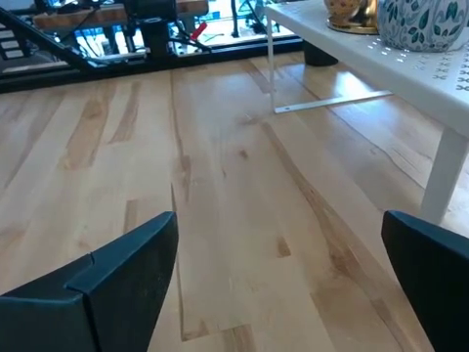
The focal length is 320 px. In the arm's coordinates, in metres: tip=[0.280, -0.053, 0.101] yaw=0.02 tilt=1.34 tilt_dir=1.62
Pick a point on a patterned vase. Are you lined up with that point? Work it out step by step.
Patterned vase: pixel (432, 25)
Where the gripper would land if lowered vertically: below the picture
Offset right in the picture ≈ 0.091 m
Offset up in the picture ≈ 0.114 m
Picture right, in the arm's axes = (cos(yaw), sin(yaw)) = (cos(0.02), sin(0.02)) = (1.000, 0.020)
Picture up, in the arm's axes = (-sin(yaw), cos(yaw)) = (-0.020, 1.000)
Move = offset right × picture right + offset up × picture up = 0.091 × (1.000, 0.020) + 0.114 × (-0.020, 1.000) = (0.089, 0.116) m
Goal = tip + move = (0.280, -0.053) + (0.089, 0.116) = (0.369, 0.063) m
Distance to move = √(0.089² + 0.116²) = 0.146 m
Lined up (within 0.02 m)? 0.146 ≥ 0.02, so no
